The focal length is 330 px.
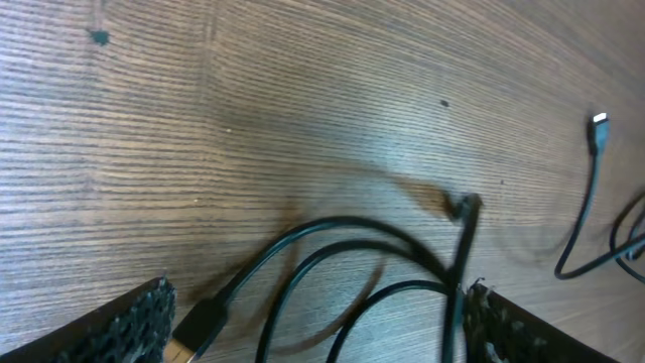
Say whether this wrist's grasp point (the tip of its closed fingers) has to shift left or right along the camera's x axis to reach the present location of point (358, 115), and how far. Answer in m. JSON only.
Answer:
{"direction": "right", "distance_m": 0.019}

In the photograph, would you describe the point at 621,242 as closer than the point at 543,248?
No

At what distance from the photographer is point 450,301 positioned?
25.2 cm

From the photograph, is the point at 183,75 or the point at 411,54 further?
the point at 411,54

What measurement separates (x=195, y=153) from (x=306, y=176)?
0.05 m

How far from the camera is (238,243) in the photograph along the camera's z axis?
154mm

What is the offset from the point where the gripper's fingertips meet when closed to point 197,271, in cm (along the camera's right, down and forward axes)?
(-5.6, 0.6, 5.1)

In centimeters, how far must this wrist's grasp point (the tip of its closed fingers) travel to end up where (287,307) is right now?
9.0

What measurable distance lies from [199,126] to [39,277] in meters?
0.08

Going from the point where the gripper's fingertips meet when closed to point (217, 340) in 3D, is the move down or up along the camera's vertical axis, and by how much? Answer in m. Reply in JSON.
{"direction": "down", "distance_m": 0.044}

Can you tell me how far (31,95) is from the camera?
0.10m

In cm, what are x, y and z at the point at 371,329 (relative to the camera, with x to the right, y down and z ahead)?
(3.2, 9.7, 21.6)

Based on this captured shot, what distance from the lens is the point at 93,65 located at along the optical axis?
111 mm

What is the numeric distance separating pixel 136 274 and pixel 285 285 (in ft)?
0.23

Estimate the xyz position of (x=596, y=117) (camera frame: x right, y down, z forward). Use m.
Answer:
(0.264, -0.063, 0.313)

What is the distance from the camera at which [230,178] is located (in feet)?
0.47

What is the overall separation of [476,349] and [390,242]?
0.12 meters

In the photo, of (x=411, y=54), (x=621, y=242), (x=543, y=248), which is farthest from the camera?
(x=621, y=242)

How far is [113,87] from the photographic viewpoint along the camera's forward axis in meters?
0.12

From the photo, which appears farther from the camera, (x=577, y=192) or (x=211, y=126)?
(x=577, y=192)

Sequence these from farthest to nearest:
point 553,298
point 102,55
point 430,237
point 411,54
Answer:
point 553,298 → point 430,237 → point 411,54 → point 102,55

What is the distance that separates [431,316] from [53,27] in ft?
0.88

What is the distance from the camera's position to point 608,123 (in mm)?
326

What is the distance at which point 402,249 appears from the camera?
213mm

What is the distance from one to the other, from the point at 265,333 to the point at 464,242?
6.30 inches

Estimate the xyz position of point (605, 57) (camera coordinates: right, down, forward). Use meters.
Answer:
(0.258, -0.114, 0.297)

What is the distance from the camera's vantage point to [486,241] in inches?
10.36
